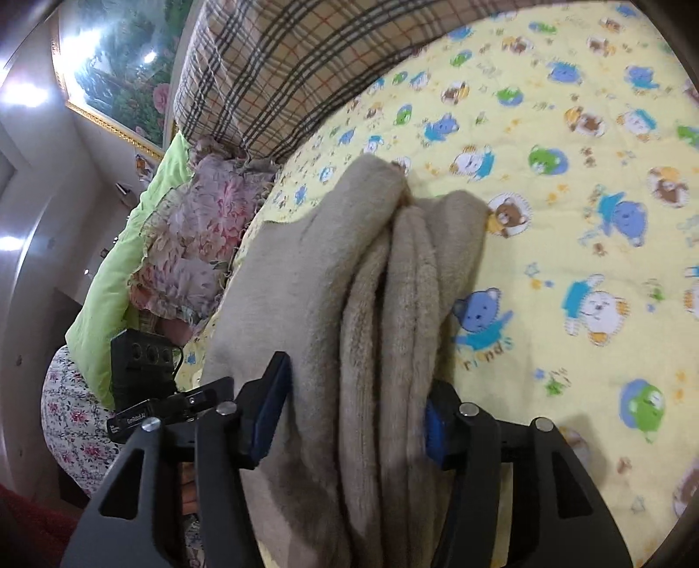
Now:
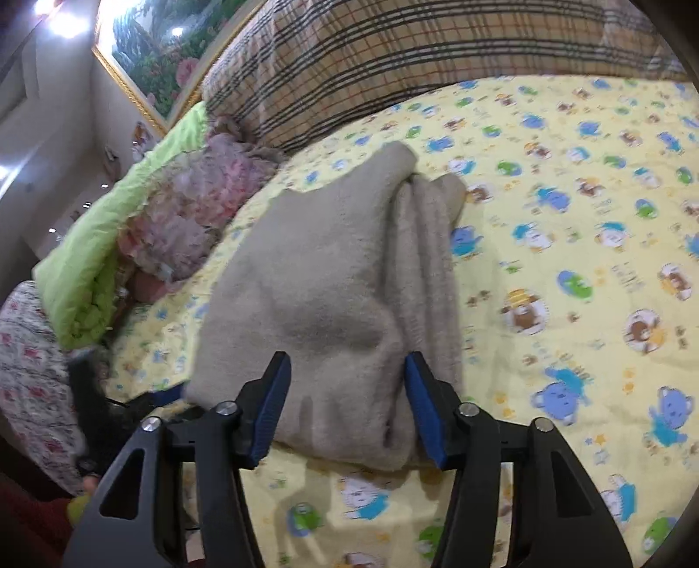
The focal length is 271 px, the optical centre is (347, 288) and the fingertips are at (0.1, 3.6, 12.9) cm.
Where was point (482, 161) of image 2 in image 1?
[504, 151]
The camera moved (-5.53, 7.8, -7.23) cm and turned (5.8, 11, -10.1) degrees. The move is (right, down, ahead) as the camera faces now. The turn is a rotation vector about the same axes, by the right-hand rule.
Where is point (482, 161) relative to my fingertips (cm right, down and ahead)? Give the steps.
In image 1: (504, 151)
Lens distortion: too large to triangulate
Estimated depth ≈ 24.5 cm
Right of the camera ≈ 14.7 cm
Down from the camera ≈ -13.8 cm
Offset = (right, down, depth) - fingertips = (14.7, -13.8, 24.5) - (0.1, 3.6, 12.9) = (14.6, -17.4, 11.6) cm
If I closed now, would that point be between the fingertips? no
